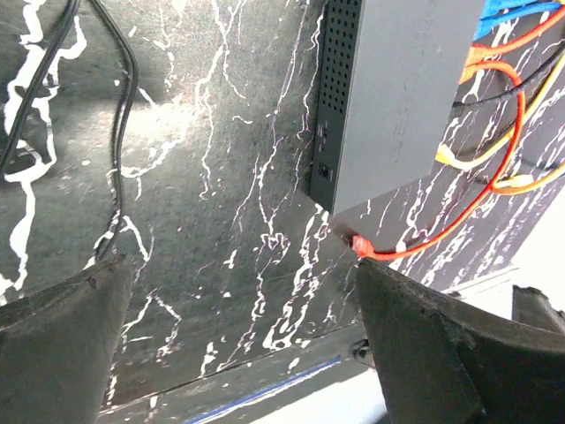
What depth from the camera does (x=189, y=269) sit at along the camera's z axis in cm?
24.7

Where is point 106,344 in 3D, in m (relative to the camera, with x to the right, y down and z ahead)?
(-0.057, 0.043, 0.119)

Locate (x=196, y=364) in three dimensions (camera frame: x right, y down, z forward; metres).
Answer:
(-0.072, 0.127, 0.312)

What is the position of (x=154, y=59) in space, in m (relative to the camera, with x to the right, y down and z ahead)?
(-0.057, -0.067, 0.164)

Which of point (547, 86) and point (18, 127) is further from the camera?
point (547, 86)

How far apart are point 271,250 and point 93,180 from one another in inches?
5.70

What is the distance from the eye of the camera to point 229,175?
0.224 metres

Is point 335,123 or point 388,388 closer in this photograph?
point 388,388

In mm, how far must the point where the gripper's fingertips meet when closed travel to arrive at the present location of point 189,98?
88

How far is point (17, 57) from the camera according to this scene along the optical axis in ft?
0.439

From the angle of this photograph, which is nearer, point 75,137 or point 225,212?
point 75,137

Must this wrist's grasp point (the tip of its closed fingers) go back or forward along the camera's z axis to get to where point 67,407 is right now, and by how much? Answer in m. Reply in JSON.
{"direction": "back", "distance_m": 0.056}

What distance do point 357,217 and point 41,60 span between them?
0.256 m

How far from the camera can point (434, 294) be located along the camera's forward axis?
0.106 meters

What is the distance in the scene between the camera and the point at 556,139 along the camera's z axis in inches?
19.54

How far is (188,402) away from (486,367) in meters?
0.330

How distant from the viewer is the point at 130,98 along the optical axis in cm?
16.7

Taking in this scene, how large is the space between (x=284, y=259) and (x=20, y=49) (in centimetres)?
21.9

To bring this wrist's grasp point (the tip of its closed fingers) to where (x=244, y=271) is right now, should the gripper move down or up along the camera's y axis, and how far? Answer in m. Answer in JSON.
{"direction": "down", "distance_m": 0.025}

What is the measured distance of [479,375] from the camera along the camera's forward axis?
74mm

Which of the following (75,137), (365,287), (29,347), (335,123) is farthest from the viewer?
(335,123)

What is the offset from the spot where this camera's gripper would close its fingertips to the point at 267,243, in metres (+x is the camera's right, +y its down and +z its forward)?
(0.004, 0.004, 0.130)

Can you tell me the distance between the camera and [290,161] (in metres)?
0.248

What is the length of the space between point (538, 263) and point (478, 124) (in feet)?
1.522

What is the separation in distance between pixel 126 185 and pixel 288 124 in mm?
100

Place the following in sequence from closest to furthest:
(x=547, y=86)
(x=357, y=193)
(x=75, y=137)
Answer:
(x=75, y=137) → (x=357, y=193) → (x=547, y=86)

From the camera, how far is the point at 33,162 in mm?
156
